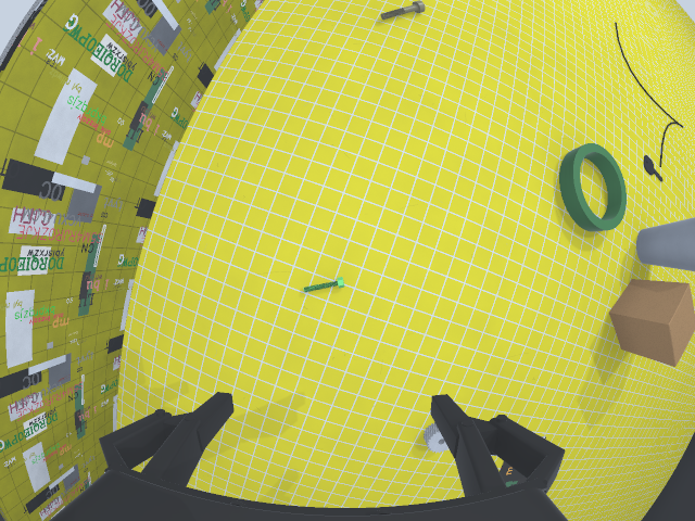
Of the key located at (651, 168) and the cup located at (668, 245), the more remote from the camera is the key.
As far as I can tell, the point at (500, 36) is 25.6 cm from the camera.
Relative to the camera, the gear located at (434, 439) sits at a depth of 24.1 cm.
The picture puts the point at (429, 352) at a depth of 25.7 cm.
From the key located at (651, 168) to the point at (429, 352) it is 42.0 cm.
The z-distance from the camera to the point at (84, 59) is 14.7 cm.
